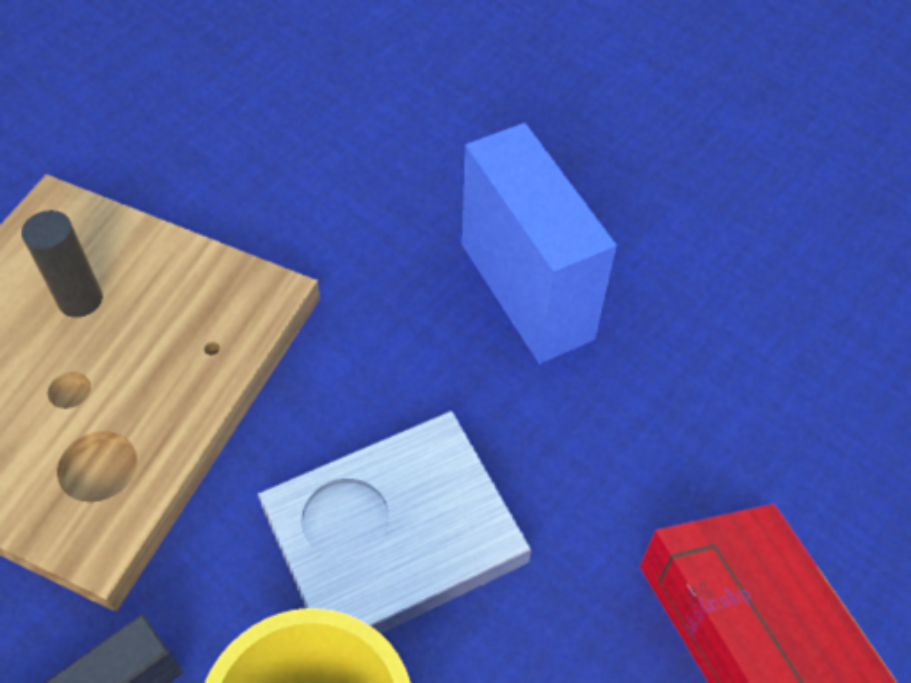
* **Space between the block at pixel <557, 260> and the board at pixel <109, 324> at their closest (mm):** 59
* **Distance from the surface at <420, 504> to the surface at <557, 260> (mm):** 89
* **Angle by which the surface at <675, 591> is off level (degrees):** 90
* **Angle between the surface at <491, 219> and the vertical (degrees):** 0
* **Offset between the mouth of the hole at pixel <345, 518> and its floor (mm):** 3
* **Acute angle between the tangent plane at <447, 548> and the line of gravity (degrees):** 90
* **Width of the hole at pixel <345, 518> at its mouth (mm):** 28
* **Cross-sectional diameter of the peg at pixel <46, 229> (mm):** 16
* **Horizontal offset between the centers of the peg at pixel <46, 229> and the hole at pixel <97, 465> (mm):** 68
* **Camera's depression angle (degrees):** 57
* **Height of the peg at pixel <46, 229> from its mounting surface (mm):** 39
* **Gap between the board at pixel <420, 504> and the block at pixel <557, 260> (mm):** 40
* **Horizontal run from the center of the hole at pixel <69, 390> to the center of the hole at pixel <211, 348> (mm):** 49
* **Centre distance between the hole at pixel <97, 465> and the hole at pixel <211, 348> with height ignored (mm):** 55
